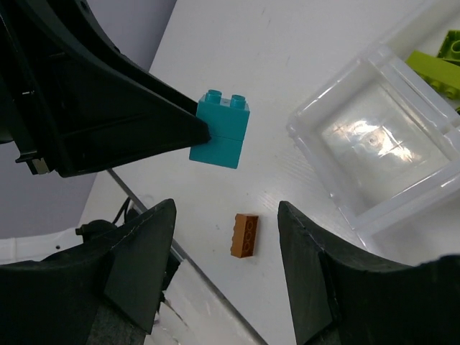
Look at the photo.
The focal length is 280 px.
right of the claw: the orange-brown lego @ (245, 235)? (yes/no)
yes
